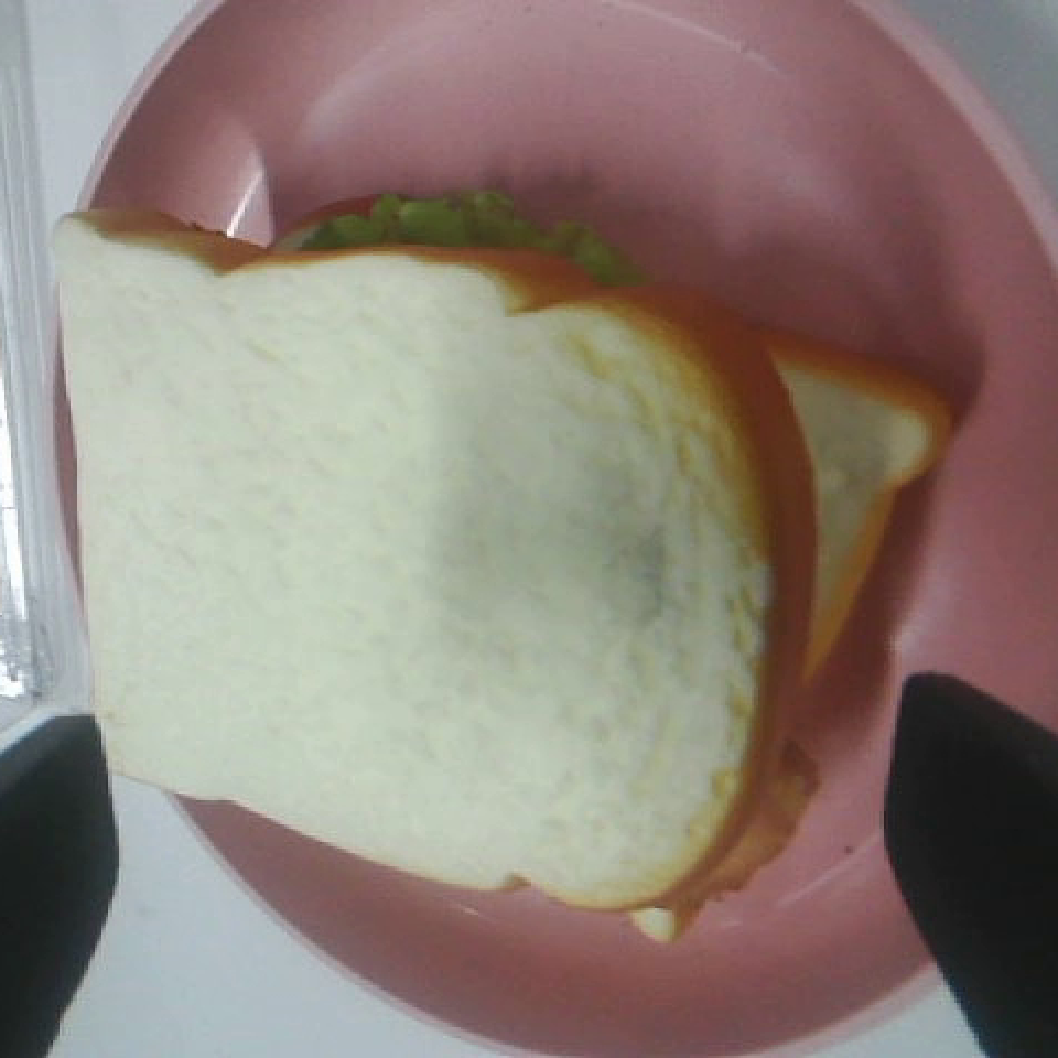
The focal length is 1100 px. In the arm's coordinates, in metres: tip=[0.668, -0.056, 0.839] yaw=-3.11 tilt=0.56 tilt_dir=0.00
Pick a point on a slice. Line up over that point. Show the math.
Slice: pixel (446, 527)
Going straight down, the gripper lands at: (629, 631)
Offset right in the image ≈ -0.030 m
Offset up in the image ≈ 0.009 m
Image right, in the arm's axes = (cos(yaw), sin(yaw)) = (cos(-3.11), sin(-3.11)) = (-1.000, -0.032)
Image up, in the arm's axes = (-sin(yaw), cos(yaw)) = (0.032, -1.000)
Move = offset right · image right + offset up · image up = -0.030 · (-1.000, -0.032) + 0.009 · (0.032, -1.000) = (0.030, -0.008) m
Target = tip + move = (0.668, -0.056) + (0.030, -0.008) = (0.698, -0.064) m
Distance to move = √(0.030² + (-0.008)²) = 0.031 m
Already lined up (within 0.02 m)? 0.031 ≥ 0.02, so no
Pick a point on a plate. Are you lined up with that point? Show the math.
Plate: pixel (790, 155)
Going straight down, the gripper lands at: (629, 631)
Offset right in the image ≈ 0.001 m
Offset up in the image ≈ 0.061 m
Image right, in the arm's axes = (cos(yaw), sin(yaw)) = (cos(-3.11), sin(-3.11)) = (-1.000, -0.032)
Image up, in the arm's axes = (-sin(yaw), cos(yaw)) = (0.032, -1.000)
Move = offset right · image right + offset up · image up = 0.001 · (-1.000, -0.032) + 0.061 · (0.032, -1.000) = (0.001, -0.061) m
Target = tip + move = (0.668, -0.056) + (0.001, -0.061) = (0.669, -0.117) m
Distance to move = √(0.001² + (-0.061)²) = 0.061 m
Lined up (within 0.02 m)? 0.061 ≥ 0.02, so no
